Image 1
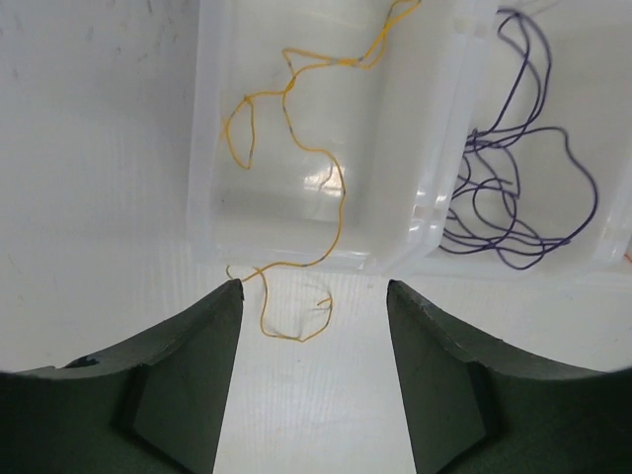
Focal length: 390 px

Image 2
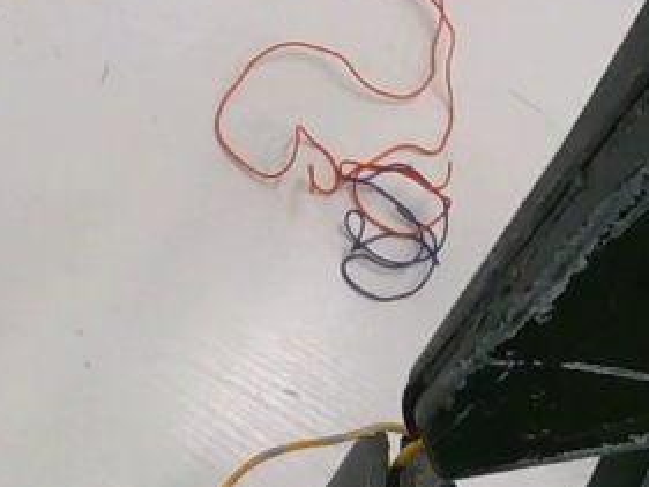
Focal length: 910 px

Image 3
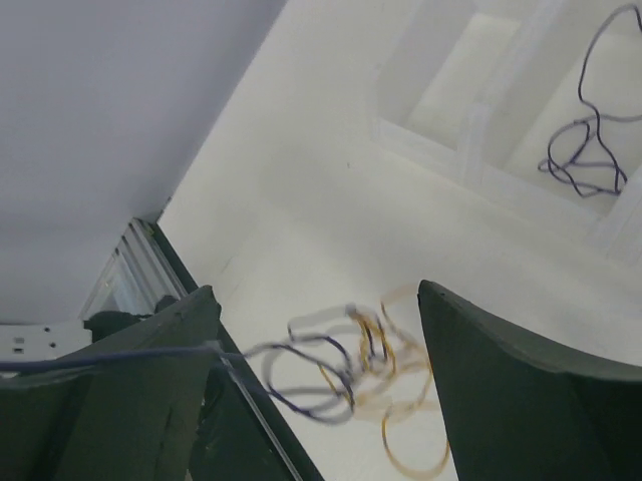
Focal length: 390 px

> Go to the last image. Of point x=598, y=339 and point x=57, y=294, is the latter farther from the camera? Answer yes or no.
Yes
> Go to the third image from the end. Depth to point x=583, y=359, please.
36.0 cm
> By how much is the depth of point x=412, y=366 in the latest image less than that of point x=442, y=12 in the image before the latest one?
21.5 cm
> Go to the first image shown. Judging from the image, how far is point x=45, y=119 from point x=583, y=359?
46.9 cm
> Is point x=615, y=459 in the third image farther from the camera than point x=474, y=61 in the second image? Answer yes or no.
No
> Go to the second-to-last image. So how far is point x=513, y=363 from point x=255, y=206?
39.6 cm
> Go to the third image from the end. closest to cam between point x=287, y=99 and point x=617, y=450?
Point x=617, y=450
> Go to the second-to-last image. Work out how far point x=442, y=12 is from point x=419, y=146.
9.7 cm
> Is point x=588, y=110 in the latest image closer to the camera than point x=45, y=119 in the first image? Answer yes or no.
No
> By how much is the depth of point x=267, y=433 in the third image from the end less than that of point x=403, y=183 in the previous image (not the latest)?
20.1 cm
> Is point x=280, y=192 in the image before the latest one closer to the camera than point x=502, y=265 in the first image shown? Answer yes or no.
No
